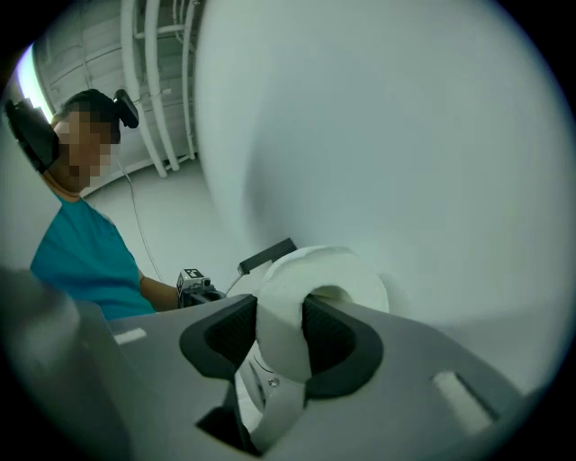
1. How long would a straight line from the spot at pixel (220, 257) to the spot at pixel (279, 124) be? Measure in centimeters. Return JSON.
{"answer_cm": 122.6}
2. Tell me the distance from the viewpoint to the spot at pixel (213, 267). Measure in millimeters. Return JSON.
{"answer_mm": 1111}
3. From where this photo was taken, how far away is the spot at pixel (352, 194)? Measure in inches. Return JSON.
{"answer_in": 5.4}
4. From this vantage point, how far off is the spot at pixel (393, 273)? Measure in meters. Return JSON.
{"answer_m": 0.126}
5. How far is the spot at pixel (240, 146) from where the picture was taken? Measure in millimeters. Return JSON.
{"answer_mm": 328}
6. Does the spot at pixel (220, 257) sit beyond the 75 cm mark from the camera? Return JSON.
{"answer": true}
